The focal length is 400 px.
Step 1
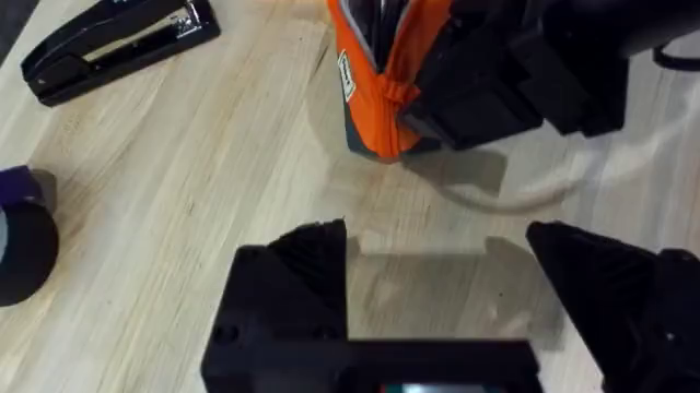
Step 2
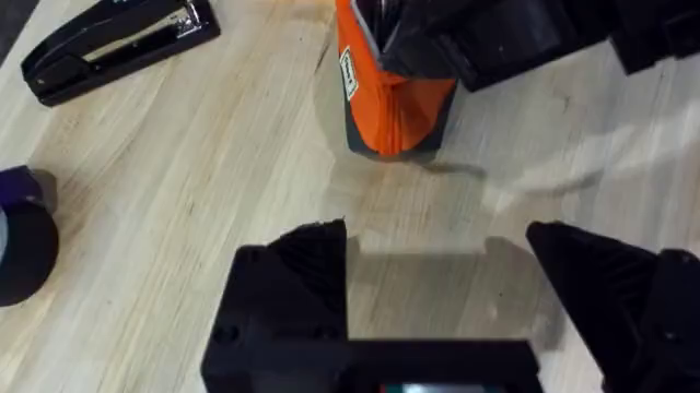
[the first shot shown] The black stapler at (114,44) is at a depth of 36.8 centimeters.
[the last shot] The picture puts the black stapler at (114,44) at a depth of 36.3 centimeters.
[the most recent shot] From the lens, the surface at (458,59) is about 14.8 centimeters away.
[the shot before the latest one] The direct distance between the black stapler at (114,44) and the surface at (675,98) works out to 48.1 centimeters.
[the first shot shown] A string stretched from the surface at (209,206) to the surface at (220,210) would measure 1.1 centimeters.
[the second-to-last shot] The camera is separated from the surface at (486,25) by 16.7 centimeters.
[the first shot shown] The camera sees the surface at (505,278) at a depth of 29.7 centimeters.
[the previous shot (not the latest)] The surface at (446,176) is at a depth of 32.2 centimeters.
